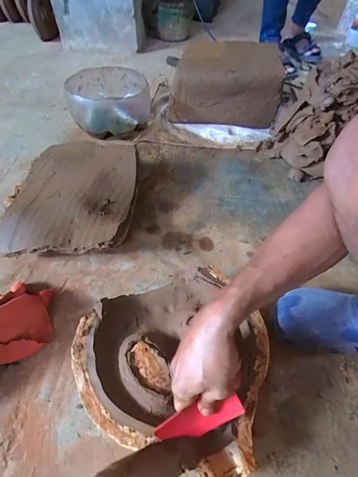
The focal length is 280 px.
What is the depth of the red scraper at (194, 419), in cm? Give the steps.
Edge pixels: (158, 438), (239, 398)
Physical size ≈ 11.2 cm
Size in pixels = sqrt((239 - 158)^2 + (438 - 398)^2) = 90 px
Distance from the camera = focal length * physical size / size in pixels = 280 * 11.2 / 90 = 34.8 cm
